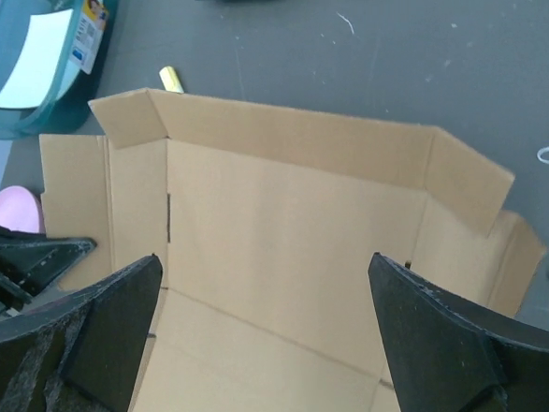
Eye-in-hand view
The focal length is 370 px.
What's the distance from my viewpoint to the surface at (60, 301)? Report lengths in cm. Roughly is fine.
The camera is 9cm from the surface at (60, 301).
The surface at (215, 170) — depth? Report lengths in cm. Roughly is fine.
I'd estimate 36cm.
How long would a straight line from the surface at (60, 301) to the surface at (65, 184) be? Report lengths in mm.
About 326mm, straight-line.
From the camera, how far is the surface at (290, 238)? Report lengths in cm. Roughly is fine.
35cm, roughly.
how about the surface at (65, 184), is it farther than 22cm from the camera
Yes.
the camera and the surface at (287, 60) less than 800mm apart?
Yes.
